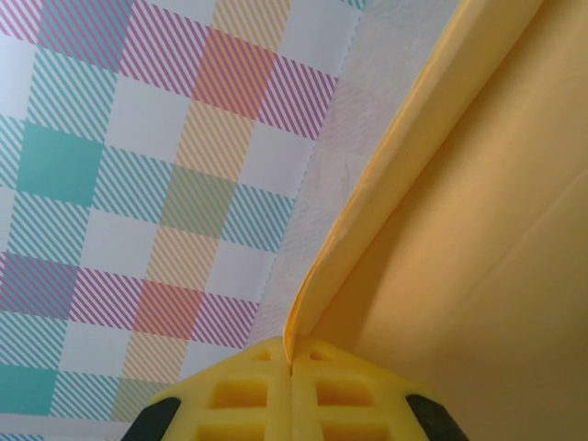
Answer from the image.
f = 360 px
Q: In this photo, does the surface at column 60, row 162 lie less than 18 cm from the point the shot was taken from? Answer yes or no.
A: no
Q: I want to know how far the surface at column 314, row 15 is from the camera.
A: 45.5 cm
Q: What is the depth value of the surface at column 163, row 210?
A: 49.4 cm
